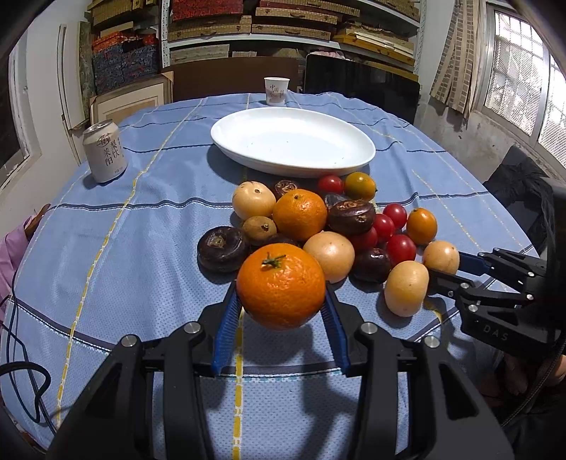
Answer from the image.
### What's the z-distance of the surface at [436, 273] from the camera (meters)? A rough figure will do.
The camera is 0.14 meters from the surface at [436, 273].

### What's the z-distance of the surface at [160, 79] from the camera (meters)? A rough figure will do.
The camera is 0.96 meters from the surface at [160, 79].

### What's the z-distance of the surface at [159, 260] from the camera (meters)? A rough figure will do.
The camera is 0.17 meters from the surface at [159, 260].

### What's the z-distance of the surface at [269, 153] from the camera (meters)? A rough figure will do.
The camera is 0.30 meters from the surface at [269, 153].

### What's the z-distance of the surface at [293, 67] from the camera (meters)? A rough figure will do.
The camera is 1.13 meters from the surface at [293, 67].

